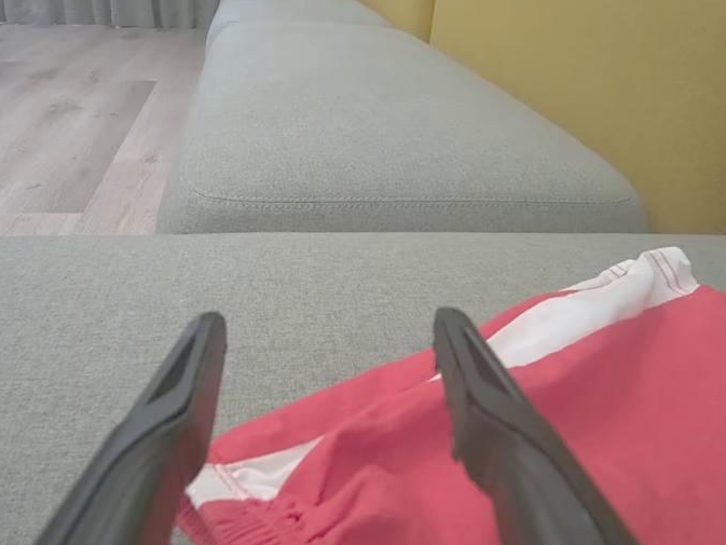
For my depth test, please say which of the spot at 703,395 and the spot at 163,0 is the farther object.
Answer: spot at 163,0
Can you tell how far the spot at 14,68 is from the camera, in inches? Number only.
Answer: 85.1
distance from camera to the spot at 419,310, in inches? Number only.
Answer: 11.9
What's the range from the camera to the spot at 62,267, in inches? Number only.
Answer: 12.8
